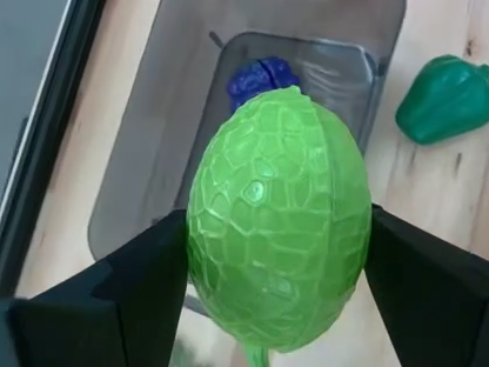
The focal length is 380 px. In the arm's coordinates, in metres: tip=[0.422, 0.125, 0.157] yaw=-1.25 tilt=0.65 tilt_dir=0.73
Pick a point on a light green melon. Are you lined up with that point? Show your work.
Light green melon: at (278, 217)
Spot straight below the gripper: (273, 225)
Error right in the picture ~ 0.007 m
Error up in the picture ~ 0.000 m
Picture right, in the arm's axes = (cos(yaw), sin(yaw)) = (cos(-1.25), sin(-1.25)) = (0.315, -0.949)
Picture up, in the arm's axes = (-sin(yaw), cos(yaw)) = (0.949, 0.315)
Move = error right * picture right + error up * picture up = 0.007 * (0.315, -0.949) + 0.000 * (0.949, 0.315) = (0.002, -0.007) m
Target = tip + move = (0.422, 0.125) + (0.002, -0.007) = (0.424, 0.118) m
Distance to move = sqrt(0.002**2 + (-0.007)**2) = 0.007 m
Lined up (within 0.02 m)? 0.007 < 0.02, so yes
